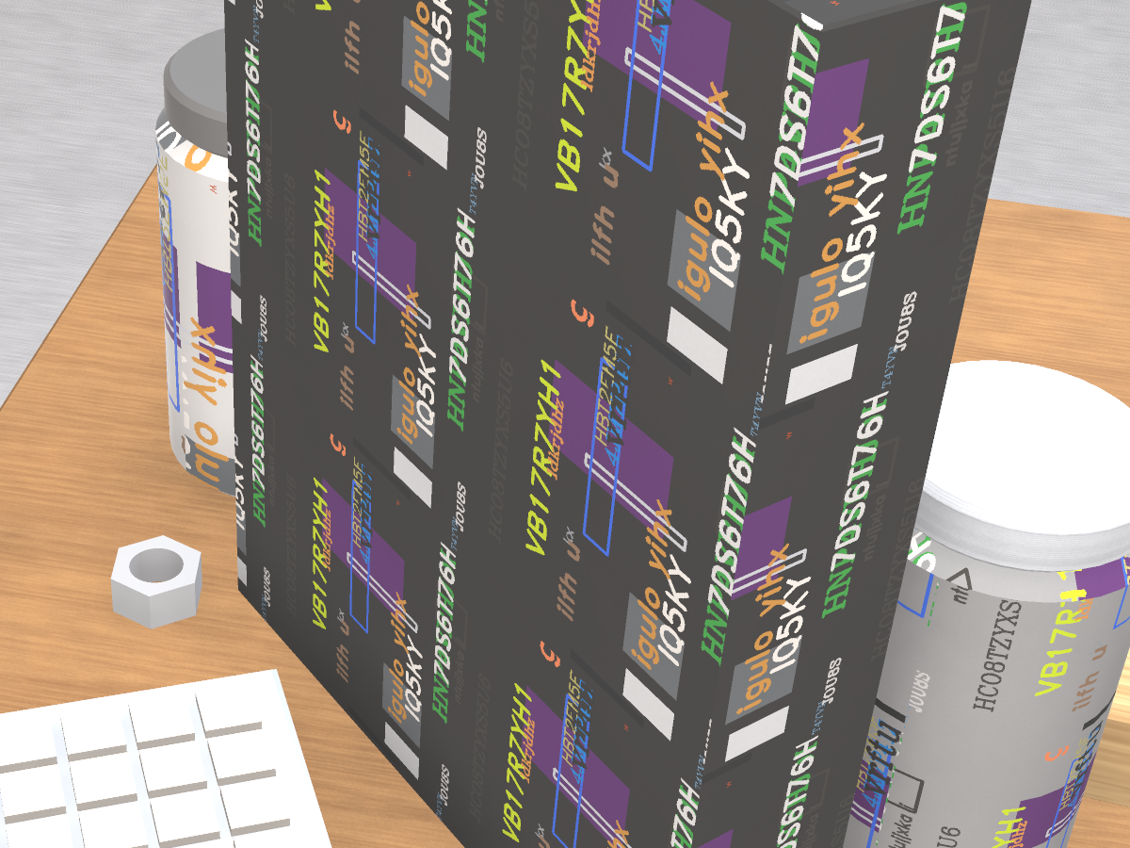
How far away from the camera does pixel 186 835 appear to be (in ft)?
1.798

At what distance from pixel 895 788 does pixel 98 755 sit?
0.717 ft

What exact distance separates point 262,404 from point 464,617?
0.342ft

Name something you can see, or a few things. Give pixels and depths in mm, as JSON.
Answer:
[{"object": "nut", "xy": [150, 595], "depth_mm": 629}]

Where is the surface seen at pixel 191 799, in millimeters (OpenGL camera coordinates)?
(-101, -102, -558)

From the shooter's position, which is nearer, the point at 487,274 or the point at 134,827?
the point at 487,274

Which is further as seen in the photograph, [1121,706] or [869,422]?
[1121,706]

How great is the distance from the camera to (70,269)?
2.035 metres

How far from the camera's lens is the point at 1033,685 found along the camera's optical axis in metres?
0.498

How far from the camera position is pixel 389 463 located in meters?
0.539

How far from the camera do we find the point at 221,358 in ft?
2.142

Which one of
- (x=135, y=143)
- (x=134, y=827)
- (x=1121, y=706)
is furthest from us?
(x=135, y=143)

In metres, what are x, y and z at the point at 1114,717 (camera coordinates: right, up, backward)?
(0.157, -0.084, -0.588)

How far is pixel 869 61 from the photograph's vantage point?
365mm

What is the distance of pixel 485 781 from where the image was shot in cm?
55.0

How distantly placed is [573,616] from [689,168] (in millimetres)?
131

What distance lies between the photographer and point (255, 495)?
0.619 meters

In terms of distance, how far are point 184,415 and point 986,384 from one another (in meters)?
0.282
